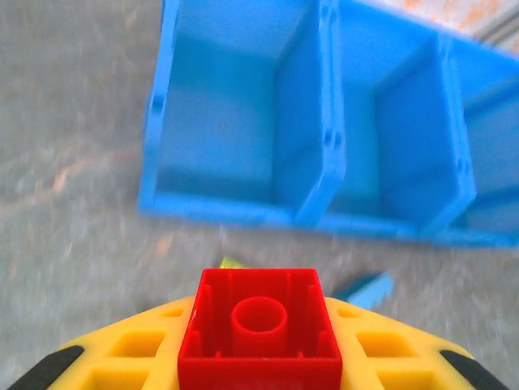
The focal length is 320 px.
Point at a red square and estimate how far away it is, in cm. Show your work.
Pixel: (260, 333)
Opposite edges: (186, 329), (331, 329)
Span in pixels = 331 - 186 = 145 px
Real span ~ 3.1 cm
Depth = focal length * real span / span in pixels = 320 * 3.1 / 145 = 6.8 cm
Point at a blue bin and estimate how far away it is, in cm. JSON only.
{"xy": [244, 141], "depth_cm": 36.8}
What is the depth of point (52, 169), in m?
0.297
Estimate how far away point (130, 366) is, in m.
0.058
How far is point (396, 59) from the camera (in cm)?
40.1
